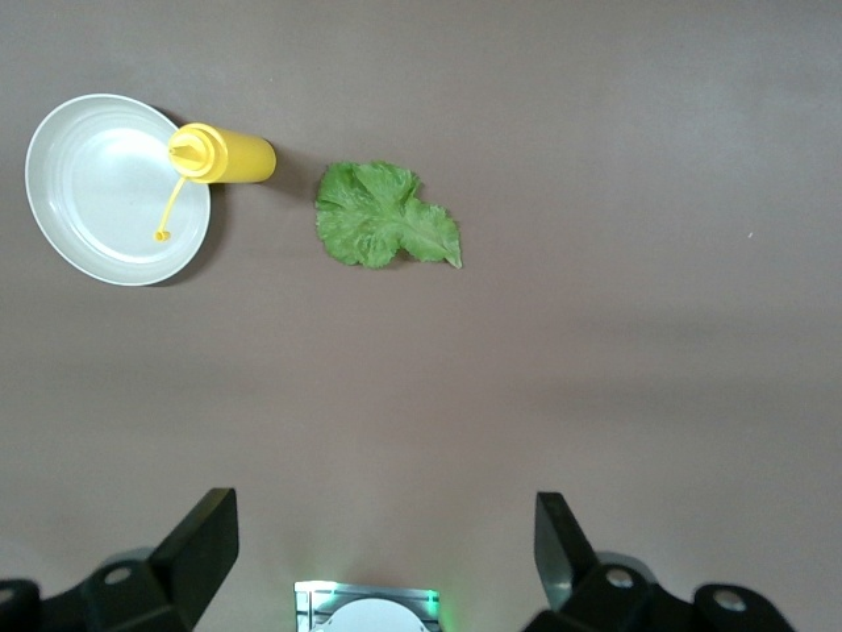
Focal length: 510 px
Is the gripper more to the left than the green lettuce leaf seen at (370, 217) is?
no
How far forward must the end effector still travel before its fingertips draw even with the green lettuce leaf seen at (370, 217)?
About 0.400 m along the axis.
Looking at this wrist-camera photo, should the end effector go up or down to be pointed right at the green lettuce leaf seen at (370, 217)?
Should be up.
